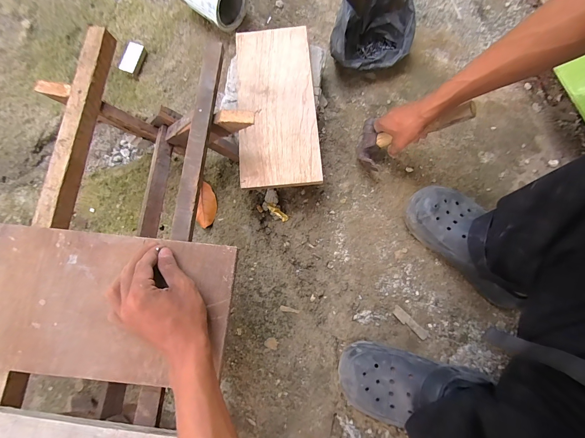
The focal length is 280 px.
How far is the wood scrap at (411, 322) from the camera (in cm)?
52.7
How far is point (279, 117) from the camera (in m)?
0.537
